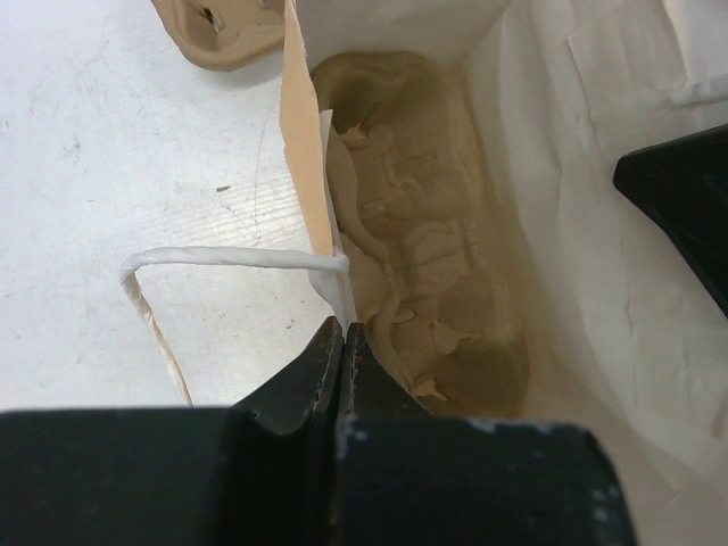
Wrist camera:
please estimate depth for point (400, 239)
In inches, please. Its depth is about 9.5 inches.
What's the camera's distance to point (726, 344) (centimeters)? I'd estimate 15.3 centimeters.
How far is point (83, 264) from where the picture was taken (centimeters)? Somewhere near 38.0 centimeters.
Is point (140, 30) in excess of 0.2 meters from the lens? Yes
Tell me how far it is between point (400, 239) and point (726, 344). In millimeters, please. approx 144 millimeters
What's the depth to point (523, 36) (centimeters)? 19.2 centimeters, roughly.
